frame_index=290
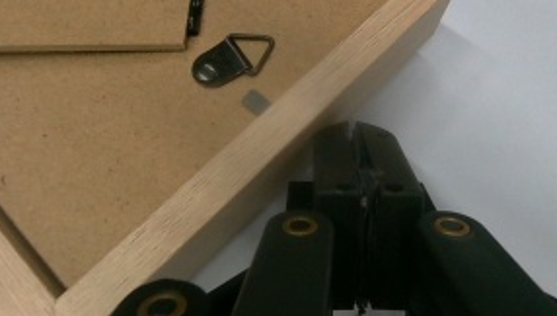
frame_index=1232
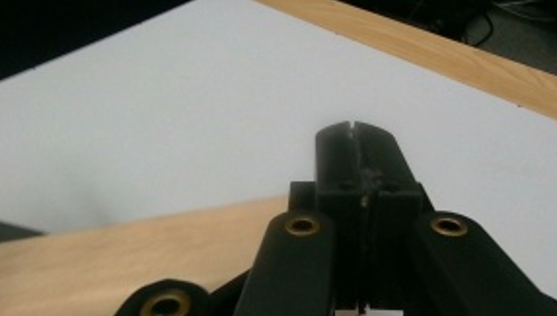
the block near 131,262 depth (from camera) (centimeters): 12.5
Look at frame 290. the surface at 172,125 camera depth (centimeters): 12.1
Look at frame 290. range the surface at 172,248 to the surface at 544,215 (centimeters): 9.5
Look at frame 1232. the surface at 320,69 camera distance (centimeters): 40.6
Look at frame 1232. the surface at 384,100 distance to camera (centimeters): 36.2
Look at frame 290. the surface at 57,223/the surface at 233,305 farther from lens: surface at 57,223
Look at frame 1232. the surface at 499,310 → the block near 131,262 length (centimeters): 10.2
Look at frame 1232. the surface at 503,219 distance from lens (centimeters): 26.2
